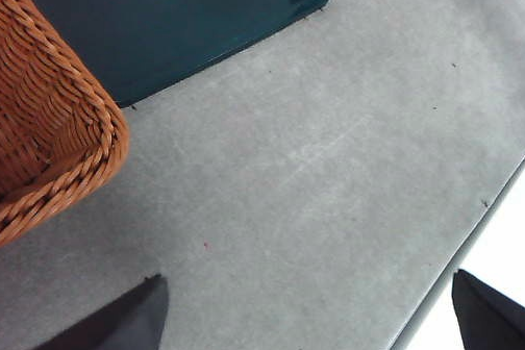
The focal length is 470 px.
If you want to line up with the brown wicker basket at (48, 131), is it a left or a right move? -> left
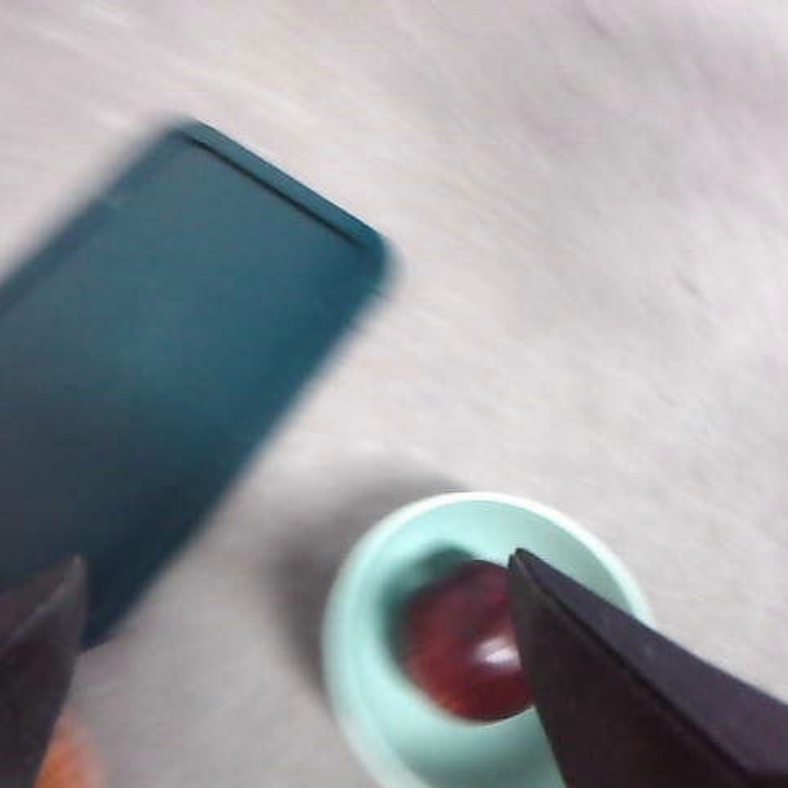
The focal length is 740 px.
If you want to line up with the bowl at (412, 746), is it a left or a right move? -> right
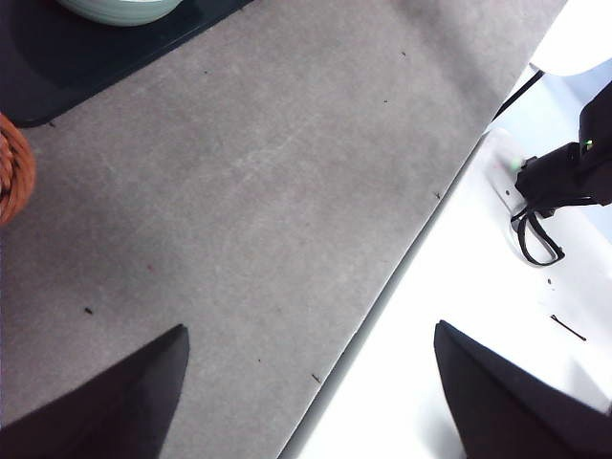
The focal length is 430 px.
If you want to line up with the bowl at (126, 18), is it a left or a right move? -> left
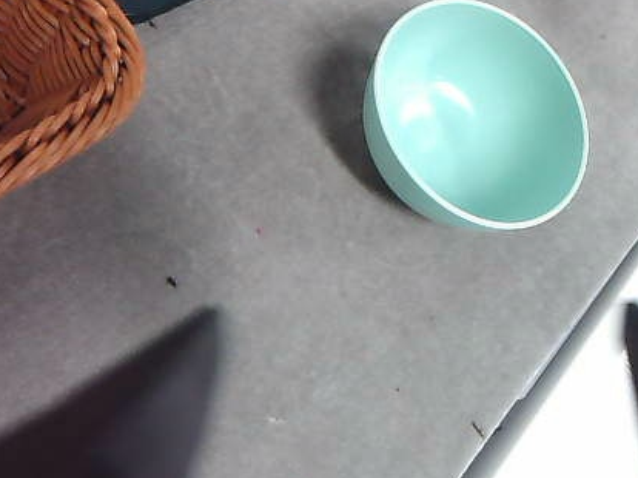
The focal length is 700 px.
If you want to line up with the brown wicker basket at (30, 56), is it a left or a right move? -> left
